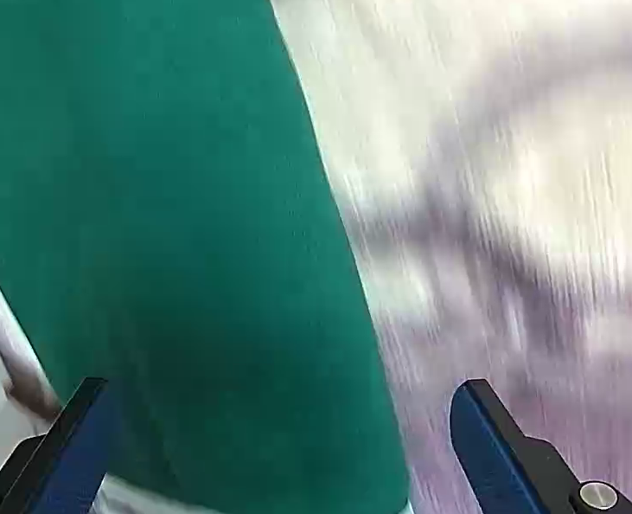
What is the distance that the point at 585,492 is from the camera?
0.071 meters

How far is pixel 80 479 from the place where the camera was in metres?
0.087

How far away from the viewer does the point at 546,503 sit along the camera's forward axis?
7.1 centimetres

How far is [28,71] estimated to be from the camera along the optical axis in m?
0.153

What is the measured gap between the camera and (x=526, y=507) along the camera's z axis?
0.074 metres
